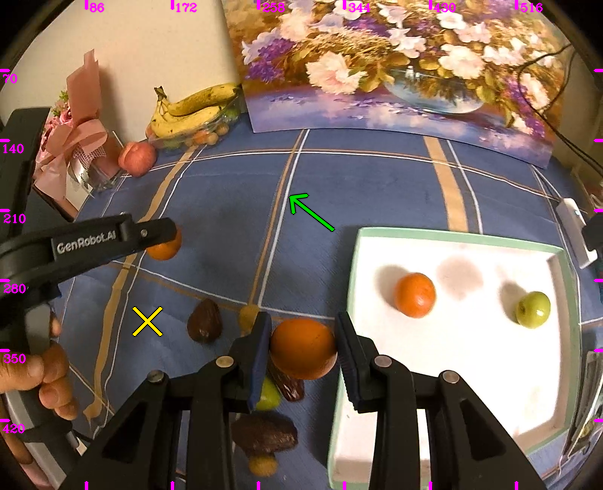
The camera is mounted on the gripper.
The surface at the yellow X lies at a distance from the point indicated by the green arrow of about 9.2 inches.
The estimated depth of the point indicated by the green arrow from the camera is 10.7 inches.
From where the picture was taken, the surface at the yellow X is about 9.1 inches away.
